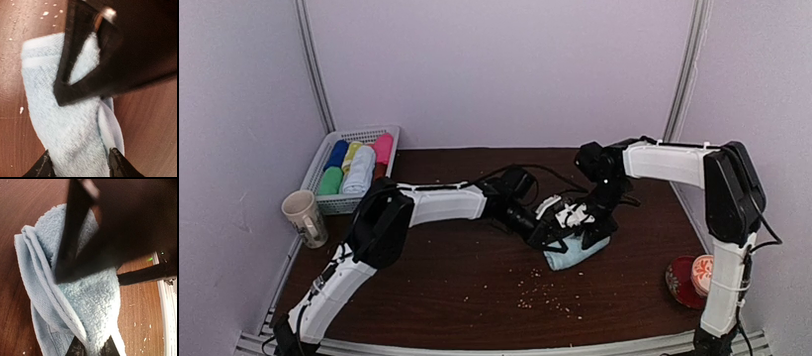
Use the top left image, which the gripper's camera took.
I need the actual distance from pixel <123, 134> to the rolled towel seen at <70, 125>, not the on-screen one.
Approx. 91 millimeters

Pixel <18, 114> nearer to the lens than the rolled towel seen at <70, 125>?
No

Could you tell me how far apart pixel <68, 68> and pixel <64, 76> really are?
Approx. 5 millimeters

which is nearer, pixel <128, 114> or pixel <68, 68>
Pixel <68, 68>

